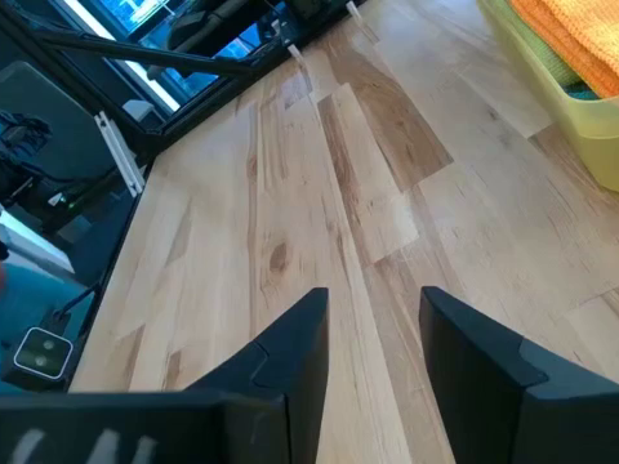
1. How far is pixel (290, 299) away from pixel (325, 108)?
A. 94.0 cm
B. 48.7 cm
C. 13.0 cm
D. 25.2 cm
D
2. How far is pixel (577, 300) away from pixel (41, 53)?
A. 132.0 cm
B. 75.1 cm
B
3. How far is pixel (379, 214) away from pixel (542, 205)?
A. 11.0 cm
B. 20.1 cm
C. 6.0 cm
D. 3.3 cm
A
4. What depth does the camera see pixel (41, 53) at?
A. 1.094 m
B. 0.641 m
B
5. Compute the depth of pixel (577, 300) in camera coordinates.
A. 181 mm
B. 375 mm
A
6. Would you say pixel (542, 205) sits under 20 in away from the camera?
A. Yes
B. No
A
